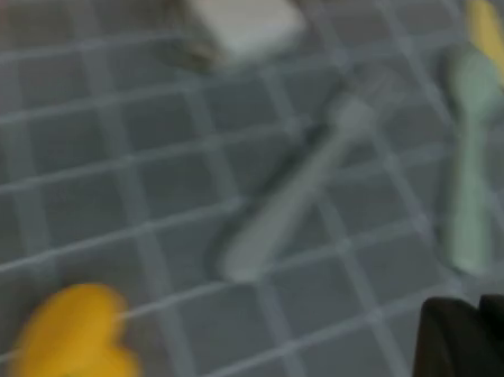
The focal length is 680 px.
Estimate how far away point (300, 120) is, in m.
0.383
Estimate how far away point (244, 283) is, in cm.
32.7
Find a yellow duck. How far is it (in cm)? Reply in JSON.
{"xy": [71, 362], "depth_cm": 25.8}
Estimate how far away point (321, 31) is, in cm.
42.1
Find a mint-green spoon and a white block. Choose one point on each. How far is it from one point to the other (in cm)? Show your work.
Mint-green spoon: at (475, 85), depth ≈ 42.5 cm
White block: at (240, 20), depth ≈ 37.4 cm
Gap in the image plane ≈ 15.2 cm
Depth gap = 42.5 − 37.4 = 5.1 cm
Straight-line distance = √(gap in the image plane² + depth gap²) = √(15.2² + 5.1²) = 16.0 cm
